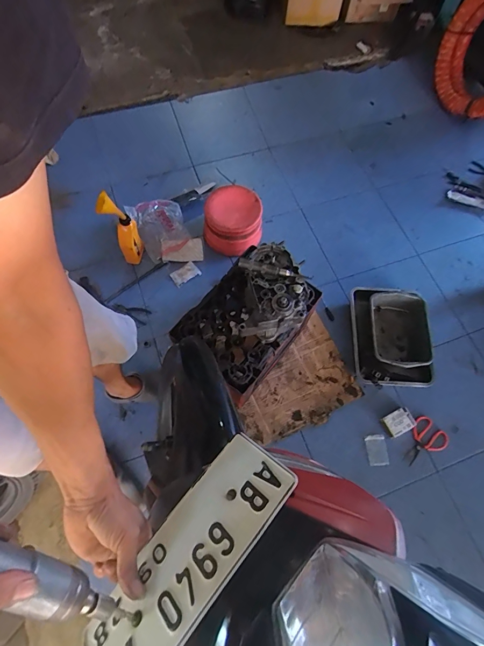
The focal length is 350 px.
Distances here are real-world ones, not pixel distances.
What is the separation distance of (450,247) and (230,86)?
166.3 centimetres

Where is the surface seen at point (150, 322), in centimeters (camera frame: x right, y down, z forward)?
(-37.9, -0.1, 144.0)

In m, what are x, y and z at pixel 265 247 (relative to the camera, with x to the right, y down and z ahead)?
(0.075, -0.241, 1.112)

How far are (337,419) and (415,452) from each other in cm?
29.0

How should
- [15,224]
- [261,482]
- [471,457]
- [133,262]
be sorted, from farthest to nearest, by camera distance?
[133,262] → [471,457] → [261,482] → [15,224]

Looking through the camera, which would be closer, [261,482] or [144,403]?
[261,482]

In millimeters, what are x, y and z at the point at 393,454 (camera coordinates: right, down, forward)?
(551, 477, 1257)

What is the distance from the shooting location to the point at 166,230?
157.1 centimetres

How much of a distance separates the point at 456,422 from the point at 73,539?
1406mm

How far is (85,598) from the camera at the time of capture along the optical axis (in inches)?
12.32

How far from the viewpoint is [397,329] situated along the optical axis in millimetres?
1426

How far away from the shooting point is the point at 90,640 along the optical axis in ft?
1.20

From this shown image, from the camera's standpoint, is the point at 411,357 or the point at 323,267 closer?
the point at 411,357

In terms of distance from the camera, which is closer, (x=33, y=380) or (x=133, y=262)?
(x=33, y=380)

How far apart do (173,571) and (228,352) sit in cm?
77.2

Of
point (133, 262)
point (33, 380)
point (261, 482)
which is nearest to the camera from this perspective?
point (33, 380)

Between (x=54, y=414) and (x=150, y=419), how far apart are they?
954 mm

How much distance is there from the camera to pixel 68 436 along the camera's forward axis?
35.7cm

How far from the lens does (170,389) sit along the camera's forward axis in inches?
44.35

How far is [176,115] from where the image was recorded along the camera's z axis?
200.6cm

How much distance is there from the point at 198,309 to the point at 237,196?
591 mm

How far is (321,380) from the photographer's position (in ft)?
4.44

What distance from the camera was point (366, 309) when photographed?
56.34 inches
